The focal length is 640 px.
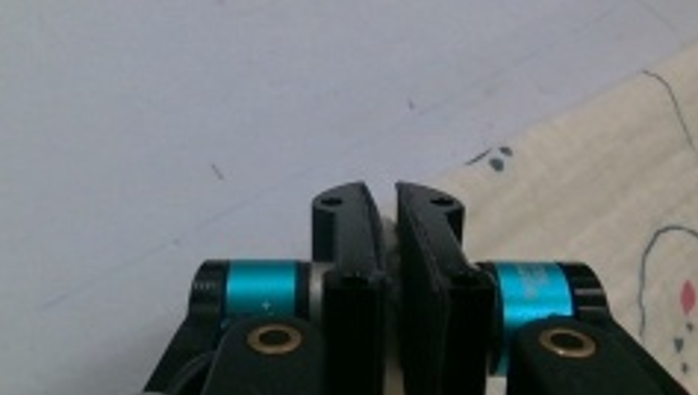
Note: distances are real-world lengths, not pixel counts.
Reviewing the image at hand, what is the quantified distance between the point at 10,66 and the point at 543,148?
0.473ft

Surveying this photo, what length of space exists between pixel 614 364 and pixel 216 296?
48mm

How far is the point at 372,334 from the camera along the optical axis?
0.080 m

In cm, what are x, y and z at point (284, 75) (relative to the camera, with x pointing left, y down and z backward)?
(2.0, -3.7, -19.4)

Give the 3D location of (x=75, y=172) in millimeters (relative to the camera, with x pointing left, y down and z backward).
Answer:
(69, -6, -157)

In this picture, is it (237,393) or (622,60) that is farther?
(622,60)

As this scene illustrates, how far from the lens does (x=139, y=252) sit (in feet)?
0.485

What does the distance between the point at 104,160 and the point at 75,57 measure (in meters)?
0.040

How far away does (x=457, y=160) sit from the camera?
18.8cm

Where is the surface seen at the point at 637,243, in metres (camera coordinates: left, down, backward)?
(-0.075, 0.012, -0.169)

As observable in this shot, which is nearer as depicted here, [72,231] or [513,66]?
[72,231]

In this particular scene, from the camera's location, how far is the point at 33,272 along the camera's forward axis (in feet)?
0.455

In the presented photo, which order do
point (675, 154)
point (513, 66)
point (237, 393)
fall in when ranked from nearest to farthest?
point (237, 393) → point (675, 154) → point (513, 66)

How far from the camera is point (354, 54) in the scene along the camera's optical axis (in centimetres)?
20.7

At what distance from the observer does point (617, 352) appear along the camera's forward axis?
7.0cm

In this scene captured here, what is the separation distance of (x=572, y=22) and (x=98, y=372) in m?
0.205

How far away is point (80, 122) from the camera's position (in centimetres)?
16.6

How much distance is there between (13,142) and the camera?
0.158 meters

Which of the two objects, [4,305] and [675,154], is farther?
[675,154]

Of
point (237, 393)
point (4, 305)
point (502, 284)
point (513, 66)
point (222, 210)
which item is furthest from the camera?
point (513, 66)

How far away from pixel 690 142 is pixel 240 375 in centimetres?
16.9

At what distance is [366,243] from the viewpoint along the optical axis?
89 millimetres

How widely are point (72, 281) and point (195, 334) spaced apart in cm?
7.4
